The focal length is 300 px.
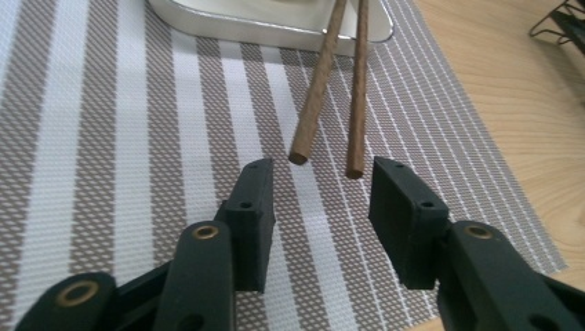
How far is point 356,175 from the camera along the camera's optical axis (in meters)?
0.097

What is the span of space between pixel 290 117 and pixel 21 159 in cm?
10.4

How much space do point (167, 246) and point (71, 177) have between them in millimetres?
40

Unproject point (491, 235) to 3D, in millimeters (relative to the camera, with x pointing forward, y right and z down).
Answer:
(67, 44, 16)

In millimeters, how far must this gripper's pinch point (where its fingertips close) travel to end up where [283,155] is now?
30

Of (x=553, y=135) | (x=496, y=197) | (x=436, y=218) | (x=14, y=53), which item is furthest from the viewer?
(x=553, y=135)

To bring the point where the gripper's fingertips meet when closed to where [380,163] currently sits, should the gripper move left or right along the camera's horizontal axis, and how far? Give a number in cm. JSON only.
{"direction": "right", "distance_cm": 1.7}

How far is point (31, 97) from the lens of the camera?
106 mm

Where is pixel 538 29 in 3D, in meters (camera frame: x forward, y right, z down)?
(0.365, 0.301, -0.167)

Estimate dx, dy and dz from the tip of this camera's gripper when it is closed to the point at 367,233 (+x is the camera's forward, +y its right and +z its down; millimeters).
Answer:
(22, 24, 23)

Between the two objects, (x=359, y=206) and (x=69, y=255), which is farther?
(x=359, y=206)

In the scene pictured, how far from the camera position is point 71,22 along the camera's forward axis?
126mm

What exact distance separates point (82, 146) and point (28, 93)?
0.092ft

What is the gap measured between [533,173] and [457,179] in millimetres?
84

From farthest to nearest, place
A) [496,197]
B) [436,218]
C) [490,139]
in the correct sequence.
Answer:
[490,139]
[496,197]
[436,218]

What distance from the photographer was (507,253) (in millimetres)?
61

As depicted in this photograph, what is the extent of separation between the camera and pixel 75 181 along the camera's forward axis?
0.326 ft

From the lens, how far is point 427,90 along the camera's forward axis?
0.210 m

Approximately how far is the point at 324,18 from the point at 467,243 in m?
0.177

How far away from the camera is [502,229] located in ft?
0.563

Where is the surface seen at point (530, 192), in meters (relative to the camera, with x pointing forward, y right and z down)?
(0.202, 0.161, 0.018)

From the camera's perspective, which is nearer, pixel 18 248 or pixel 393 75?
pixel 18 248

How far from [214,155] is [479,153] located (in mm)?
174

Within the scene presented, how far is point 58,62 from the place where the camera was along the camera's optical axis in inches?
4.56

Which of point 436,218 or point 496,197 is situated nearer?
point 436,218

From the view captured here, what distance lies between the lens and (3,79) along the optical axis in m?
0.105

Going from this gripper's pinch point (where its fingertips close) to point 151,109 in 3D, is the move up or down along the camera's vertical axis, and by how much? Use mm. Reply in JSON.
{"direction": "up", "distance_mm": 30}
